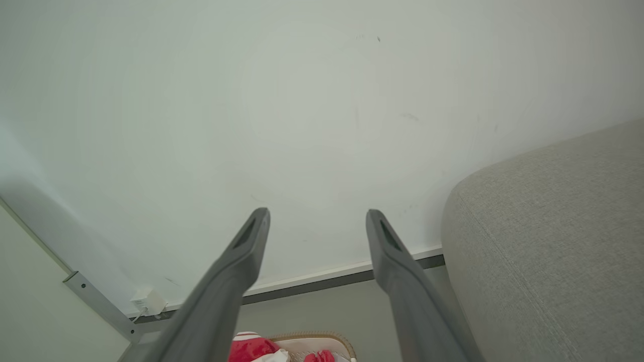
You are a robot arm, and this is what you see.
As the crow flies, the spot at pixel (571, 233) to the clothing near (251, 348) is 55 centimeters.
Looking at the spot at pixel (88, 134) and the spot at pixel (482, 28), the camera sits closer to the spot at pixel (482, 28).
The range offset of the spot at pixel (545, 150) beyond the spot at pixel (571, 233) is 13 centimeters.
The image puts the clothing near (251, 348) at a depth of 50 centimeters.
